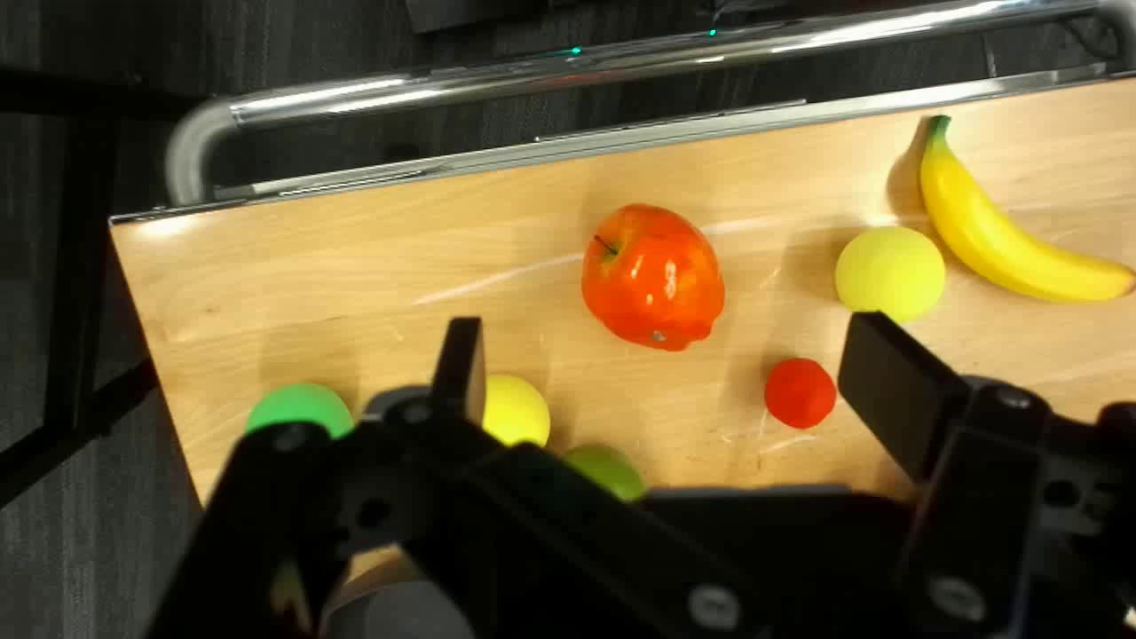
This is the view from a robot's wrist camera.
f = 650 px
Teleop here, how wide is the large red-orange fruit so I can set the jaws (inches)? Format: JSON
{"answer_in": 3.3}
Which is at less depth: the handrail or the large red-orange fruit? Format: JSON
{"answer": "large red-orange fruit"}
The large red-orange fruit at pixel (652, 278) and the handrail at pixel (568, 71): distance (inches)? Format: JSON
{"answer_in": 6.1}
